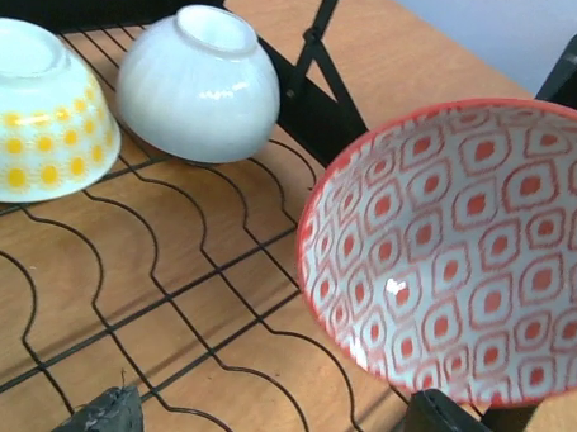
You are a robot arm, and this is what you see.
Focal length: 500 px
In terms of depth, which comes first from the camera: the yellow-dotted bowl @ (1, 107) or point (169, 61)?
The yellow-dotted bowl @ (1, 107).

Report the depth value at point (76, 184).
27.7 centimetres.

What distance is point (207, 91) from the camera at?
31.0 centimetres.

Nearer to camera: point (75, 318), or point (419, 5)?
Point (75, 318).

